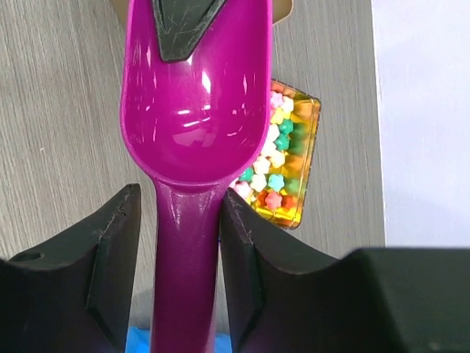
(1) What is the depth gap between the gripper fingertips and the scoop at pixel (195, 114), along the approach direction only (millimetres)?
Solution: That'd be 18 mm.
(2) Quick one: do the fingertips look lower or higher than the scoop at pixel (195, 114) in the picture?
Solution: The fingertips are lower in the picture.
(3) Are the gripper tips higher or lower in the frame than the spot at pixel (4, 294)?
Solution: In the frame, the gripper tips appear higher than the spot at pixel (4, 294).
